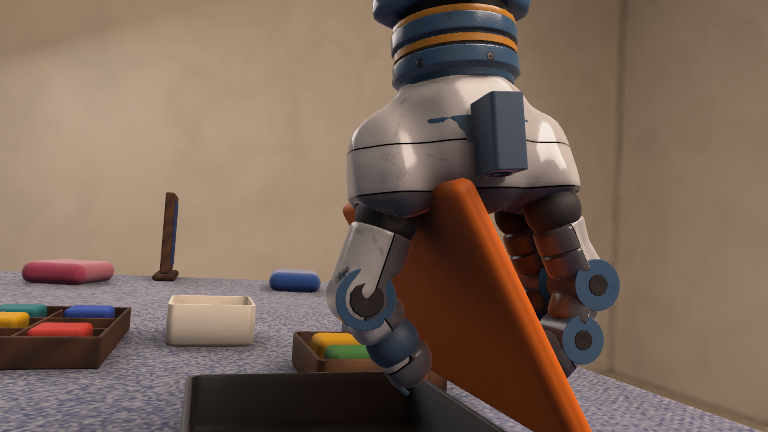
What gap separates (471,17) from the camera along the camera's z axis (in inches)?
9.01

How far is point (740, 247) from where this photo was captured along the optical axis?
10.648 ft

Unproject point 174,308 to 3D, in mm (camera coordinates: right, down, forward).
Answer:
(-241, 106, 621)

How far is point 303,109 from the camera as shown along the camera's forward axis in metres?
3.497

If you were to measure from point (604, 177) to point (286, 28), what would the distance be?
2.632 m

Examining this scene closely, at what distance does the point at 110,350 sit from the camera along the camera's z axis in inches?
22.30

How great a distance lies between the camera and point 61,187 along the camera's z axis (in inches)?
119.98

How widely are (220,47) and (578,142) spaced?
268.4 cm

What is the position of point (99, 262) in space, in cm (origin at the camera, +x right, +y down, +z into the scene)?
(-69.3, 11.3, 131.6)

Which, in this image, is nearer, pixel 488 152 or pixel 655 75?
pixel 488 152

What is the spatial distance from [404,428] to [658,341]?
3.954m

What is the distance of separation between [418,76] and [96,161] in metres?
3.329

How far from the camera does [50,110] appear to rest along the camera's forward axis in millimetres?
3043

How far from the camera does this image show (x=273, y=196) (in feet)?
11.215

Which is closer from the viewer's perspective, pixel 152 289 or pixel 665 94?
pixel 152 289

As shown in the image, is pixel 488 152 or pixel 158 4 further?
pixel 158 4

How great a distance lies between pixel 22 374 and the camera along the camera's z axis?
473 millimetres

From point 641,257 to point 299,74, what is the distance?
276.9 cm

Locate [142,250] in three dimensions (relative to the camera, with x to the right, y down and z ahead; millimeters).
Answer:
(-1416, 202, 3169)

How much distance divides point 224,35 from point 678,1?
3.134 metres

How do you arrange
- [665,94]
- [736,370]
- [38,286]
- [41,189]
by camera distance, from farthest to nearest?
[665,94] > [736,370] > [41,189] > [38,286]

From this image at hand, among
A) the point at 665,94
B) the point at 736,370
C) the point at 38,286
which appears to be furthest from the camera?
the point at 665,94

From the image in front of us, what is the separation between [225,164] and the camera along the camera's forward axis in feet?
10.933
